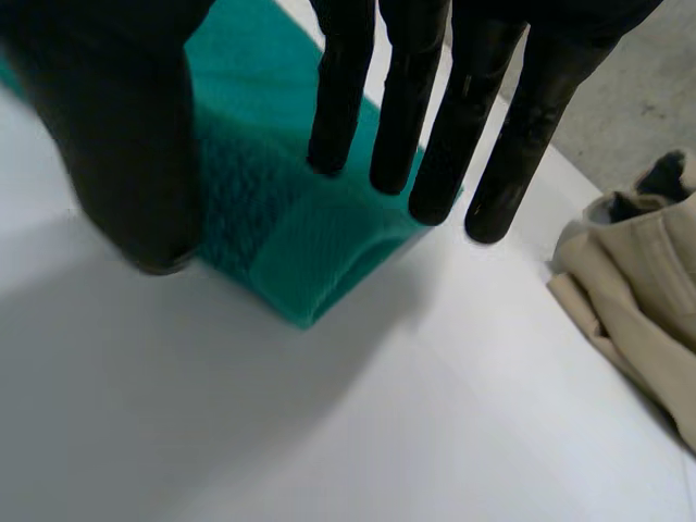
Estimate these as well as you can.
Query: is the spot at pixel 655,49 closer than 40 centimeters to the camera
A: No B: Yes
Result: A
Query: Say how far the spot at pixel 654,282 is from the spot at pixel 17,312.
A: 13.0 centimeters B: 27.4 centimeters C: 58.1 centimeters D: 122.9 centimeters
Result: B
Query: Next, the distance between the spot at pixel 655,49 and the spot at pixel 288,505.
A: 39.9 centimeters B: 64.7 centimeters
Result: B
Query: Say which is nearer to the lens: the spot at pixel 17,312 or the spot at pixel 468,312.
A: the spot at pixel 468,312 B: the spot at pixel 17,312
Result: B
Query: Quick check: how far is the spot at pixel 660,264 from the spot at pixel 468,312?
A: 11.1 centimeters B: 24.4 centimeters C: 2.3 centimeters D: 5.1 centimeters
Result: A
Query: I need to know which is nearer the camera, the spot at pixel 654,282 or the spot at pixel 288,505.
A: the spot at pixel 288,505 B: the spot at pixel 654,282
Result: A
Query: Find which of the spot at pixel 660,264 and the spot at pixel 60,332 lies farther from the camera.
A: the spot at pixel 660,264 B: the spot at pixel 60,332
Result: A
